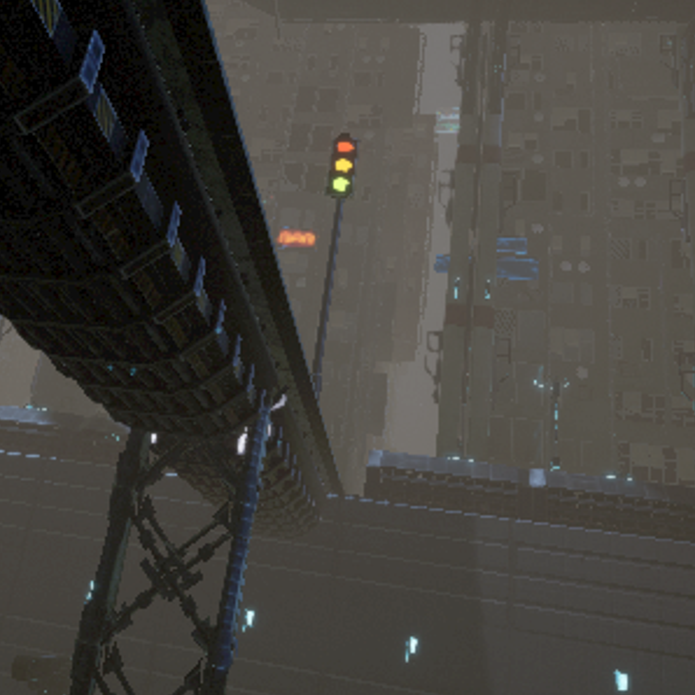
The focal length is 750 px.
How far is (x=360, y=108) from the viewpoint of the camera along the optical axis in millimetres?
48940

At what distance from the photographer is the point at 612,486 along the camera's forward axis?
28.7 metres

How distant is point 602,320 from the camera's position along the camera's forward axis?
1664 inches

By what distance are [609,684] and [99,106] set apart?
25349 mm

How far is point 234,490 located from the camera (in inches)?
593

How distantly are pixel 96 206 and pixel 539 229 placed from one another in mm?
38193

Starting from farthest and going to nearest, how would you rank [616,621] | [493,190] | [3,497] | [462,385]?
[493,190], [462,385], [3,497], [616,621]

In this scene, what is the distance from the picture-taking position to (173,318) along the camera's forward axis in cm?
997

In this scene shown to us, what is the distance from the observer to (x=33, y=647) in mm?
26553

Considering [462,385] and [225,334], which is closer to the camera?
[225,334]

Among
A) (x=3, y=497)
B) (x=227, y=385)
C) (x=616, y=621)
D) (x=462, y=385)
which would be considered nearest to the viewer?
(x=227, y=385)

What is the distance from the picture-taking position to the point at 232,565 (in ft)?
47.1

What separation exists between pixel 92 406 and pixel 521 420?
23533 millimetres

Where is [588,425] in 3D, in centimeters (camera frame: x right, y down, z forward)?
(1198, 390, 4010)

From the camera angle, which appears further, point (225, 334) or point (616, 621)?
point (616, 621)

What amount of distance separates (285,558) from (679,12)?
3267 centimetres

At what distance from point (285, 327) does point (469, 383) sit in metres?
21.4

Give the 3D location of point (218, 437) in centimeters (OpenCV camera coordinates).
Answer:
(-267, 179, 1483)

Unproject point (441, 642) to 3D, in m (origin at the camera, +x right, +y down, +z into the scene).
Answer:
(2.99, 9.94, 26.23)

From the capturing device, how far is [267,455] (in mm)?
16975

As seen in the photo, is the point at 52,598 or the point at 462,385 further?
the point at 462,385

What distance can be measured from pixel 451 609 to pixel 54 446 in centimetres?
1669

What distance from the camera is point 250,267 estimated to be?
39.1 ft
